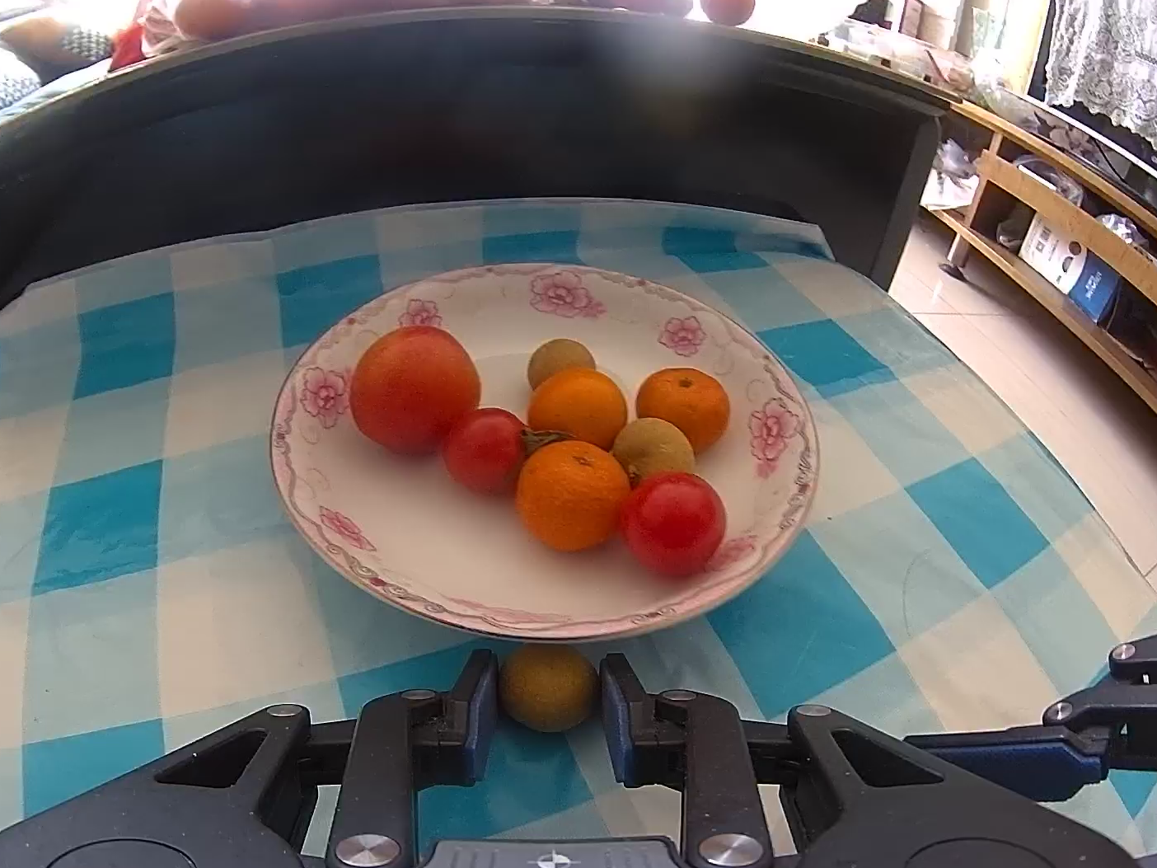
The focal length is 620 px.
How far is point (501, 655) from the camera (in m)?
0.174
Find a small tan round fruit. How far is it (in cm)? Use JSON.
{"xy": [648, 447], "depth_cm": 18.8}
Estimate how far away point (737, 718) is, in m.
0.097
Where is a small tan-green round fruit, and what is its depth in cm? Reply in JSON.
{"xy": [547, 684], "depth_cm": 14.5}
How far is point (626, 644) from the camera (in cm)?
17.9
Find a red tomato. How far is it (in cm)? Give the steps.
Position in the image: (671, 521)
Opposite edges: (643, 564), (703, 480)
Span in pixels = sqrt((703 - 643)^2 + (564 - 480)^2) = 103 px
Physical span ≈ 2.9 cm
Distance from the camera = focal length * physical span / span in pixels = 620 * 2.9 / 103 = 17.5 cm
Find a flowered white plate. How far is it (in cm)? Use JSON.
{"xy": [447, 554], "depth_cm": 18.6}
